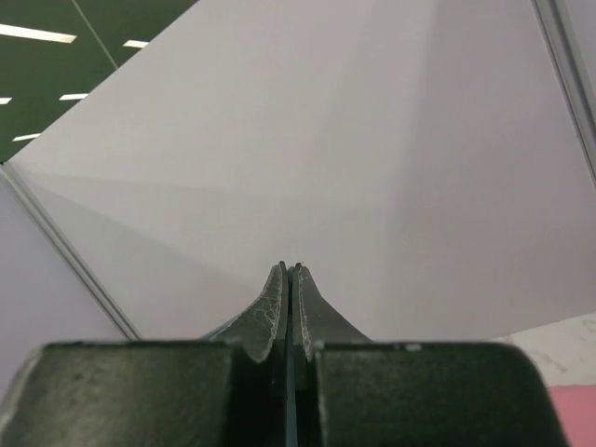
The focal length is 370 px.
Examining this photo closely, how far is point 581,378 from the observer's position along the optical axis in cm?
64.4

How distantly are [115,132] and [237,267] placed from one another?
16.81 inches

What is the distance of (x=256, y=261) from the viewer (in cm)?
88.7

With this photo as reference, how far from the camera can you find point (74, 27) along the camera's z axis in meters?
2.538

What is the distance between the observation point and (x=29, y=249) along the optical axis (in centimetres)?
94.5

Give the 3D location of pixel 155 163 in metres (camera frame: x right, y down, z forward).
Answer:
(-0.330, -0.143, 0.847)

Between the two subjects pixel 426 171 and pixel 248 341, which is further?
pixel 426 171

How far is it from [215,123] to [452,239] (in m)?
0.557

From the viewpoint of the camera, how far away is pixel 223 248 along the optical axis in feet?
2.932

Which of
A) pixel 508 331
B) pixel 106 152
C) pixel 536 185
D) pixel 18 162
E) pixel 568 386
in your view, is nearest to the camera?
pixel 568 386

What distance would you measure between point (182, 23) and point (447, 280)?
0.767 meters

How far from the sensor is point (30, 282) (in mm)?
909

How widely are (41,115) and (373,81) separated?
3.153m

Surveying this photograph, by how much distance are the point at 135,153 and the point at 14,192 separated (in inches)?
15.87

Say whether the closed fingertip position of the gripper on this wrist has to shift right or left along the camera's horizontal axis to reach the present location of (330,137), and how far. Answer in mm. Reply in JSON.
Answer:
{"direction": "right", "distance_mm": 70}

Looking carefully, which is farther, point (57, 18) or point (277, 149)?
point (57, 18)

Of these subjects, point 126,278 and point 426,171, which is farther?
point 126,278

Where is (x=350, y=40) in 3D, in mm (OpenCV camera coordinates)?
(99, -334, 657)

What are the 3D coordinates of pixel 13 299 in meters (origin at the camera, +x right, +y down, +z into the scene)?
(-0.678, 0.180, 0.862)

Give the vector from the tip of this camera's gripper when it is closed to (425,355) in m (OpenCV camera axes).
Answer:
(0.014, -0.009, -0.116)

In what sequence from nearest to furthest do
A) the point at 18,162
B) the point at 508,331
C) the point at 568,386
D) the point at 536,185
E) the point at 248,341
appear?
the point at 248,341 → the point at 568,386 → the point at 536,185 → the point at 508,331 → the point at 18,162

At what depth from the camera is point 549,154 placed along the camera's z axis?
65.6 cm

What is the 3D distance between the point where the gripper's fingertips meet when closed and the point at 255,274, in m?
0.767

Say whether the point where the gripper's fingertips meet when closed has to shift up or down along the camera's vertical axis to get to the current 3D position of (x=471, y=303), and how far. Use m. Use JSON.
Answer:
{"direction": "down", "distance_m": 0.154}

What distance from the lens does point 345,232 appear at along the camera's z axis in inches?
31.75

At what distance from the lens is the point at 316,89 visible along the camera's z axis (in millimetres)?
704

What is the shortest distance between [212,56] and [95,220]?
539 millimetres
